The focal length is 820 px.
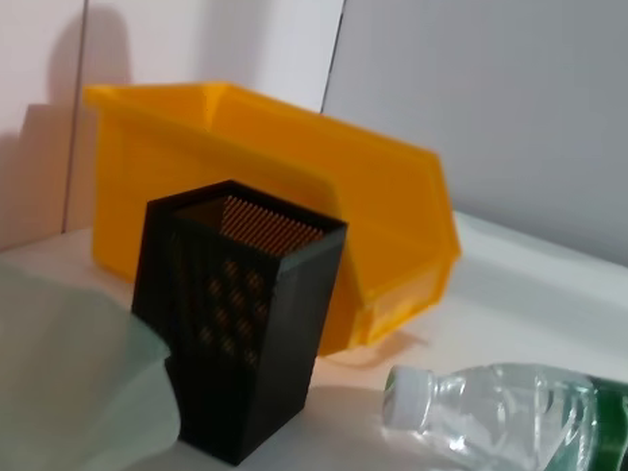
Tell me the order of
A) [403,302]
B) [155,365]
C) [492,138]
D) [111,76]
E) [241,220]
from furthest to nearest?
[492,138], [111,76], [403,302], [241,220], [155,365]

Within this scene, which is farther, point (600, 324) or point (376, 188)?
point (600, 324)

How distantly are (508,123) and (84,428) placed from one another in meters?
0.63

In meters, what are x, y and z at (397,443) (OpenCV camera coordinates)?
(0.044, 0.109, 0.431)

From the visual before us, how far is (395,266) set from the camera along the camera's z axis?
0.56 meters

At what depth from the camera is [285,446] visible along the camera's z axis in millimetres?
406

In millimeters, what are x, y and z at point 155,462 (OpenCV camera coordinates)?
(-71, 103, 374)

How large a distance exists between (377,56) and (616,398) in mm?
574

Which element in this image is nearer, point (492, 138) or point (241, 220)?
point (241, 220)

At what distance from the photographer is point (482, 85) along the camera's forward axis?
0.86 metres

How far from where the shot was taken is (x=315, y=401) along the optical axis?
0.45 m

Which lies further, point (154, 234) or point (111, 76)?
point (111, 76)

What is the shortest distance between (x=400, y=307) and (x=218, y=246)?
168mm

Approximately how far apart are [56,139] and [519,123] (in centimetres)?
49.2

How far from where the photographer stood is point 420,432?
41.4 cm

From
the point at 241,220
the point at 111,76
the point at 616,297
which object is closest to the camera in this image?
the point at 241,220

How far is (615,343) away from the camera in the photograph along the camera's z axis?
24.57 inches

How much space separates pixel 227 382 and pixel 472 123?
574 millimetres

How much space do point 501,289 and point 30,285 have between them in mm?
411

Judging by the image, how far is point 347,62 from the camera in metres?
0.91

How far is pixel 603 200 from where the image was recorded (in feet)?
2.77

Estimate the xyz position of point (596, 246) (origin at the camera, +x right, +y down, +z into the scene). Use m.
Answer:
(0.295, 0.011, 0.858)

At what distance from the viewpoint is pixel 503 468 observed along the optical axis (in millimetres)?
412
